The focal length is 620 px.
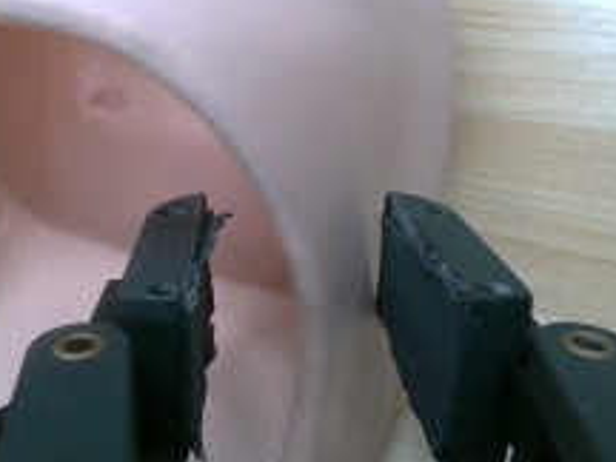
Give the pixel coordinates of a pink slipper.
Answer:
(215, 129)

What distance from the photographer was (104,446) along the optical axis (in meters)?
0.06

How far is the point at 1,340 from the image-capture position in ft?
0.48

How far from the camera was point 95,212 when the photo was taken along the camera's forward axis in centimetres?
16.2

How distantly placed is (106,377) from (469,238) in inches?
1.99

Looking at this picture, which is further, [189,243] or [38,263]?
[38,263]

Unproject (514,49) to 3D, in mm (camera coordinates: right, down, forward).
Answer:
(53, -47, 166)

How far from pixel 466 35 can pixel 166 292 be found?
0.13m

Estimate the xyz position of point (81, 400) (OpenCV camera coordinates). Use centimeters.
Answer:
(-2.3, 1.7, 6.1)

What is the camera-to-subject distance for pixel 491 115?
15.8 centimetres

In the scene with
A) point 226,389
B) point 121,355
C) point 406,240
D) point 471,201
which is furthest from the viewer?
point 471,201

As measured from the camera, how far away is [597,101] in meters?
0.15

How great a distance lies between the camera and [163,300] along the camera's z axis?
0.237ft

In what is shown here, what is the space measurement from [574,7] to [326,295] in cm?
12.3

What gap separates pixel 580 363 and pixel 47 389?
0.06m

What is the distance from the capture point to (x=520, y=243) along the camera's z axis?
0.14m

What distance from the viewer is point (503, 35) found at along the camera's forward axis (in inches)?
6.64

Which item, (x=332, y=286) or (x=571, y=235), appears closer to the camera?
(x=332, y=286)
